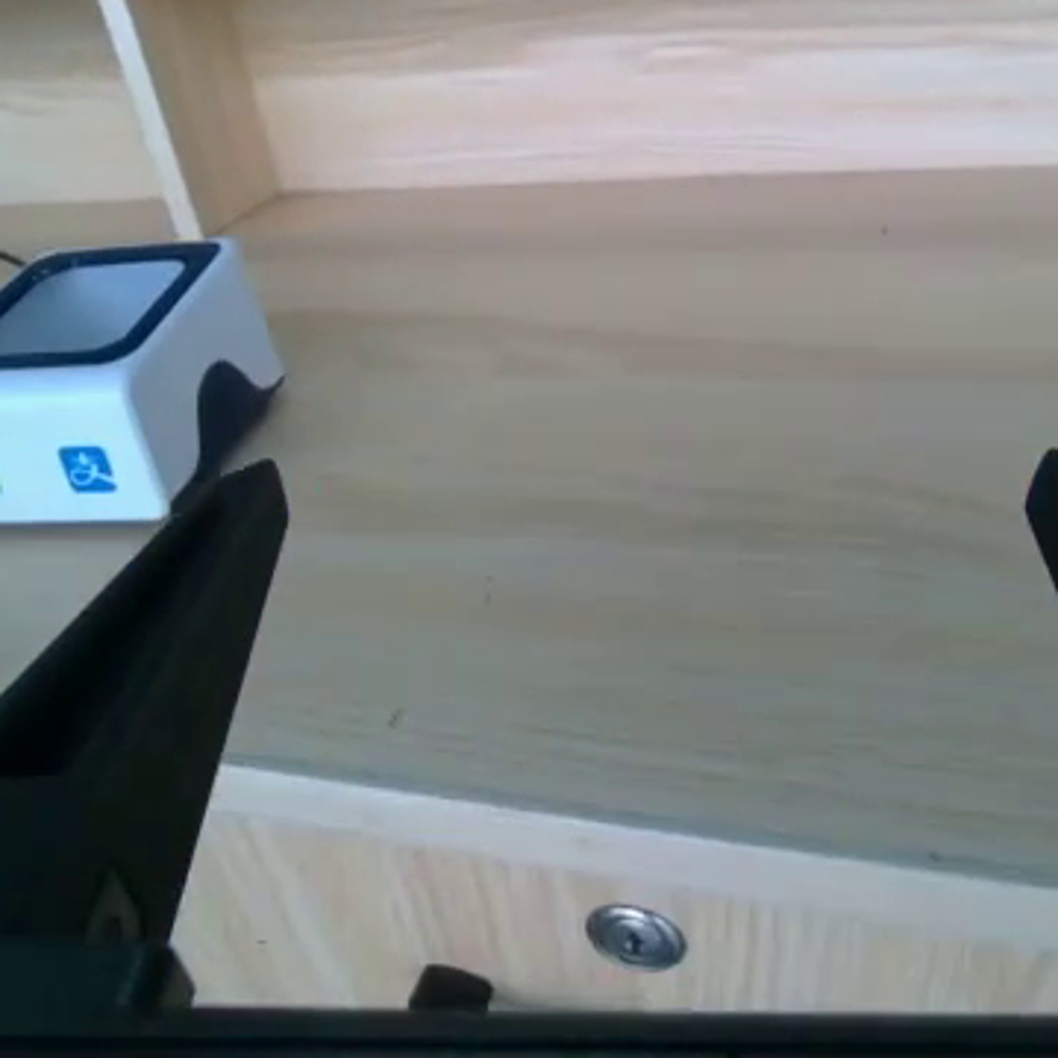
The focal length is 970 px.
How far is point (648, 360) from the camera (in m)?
0.417
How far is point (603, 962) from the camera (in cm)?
24.4
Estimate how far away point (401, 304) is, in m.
0.503
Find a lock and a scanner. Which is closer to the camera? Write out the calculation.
Lock: at (633, 938), depth: about 23.6 cm
Scanner: at (83, 383), depth: about 31.2 cm
Compare the depths: 23.6 < 31.2
Closer: lock
